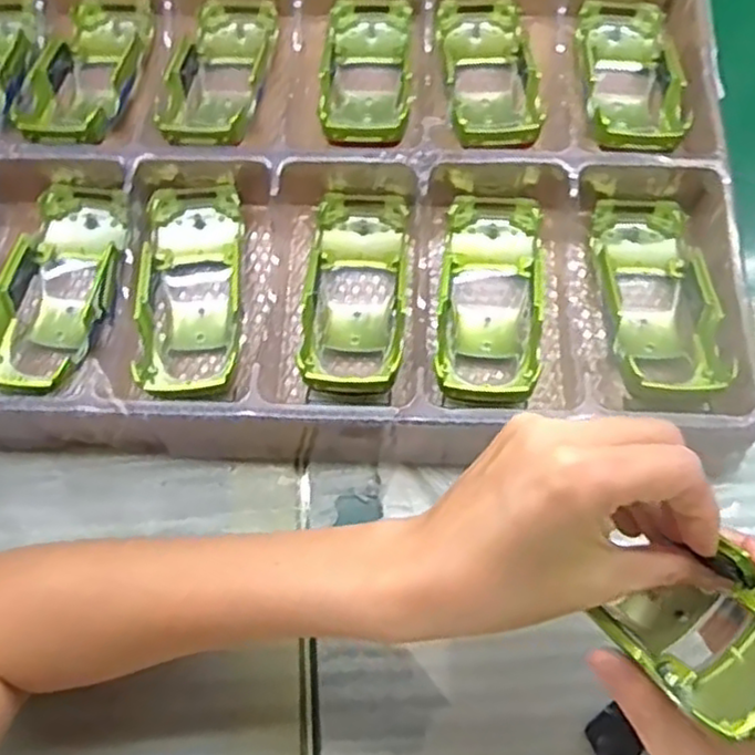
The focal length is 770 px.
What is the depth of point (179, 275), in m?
0.402
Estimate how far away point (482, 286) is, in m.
0.402
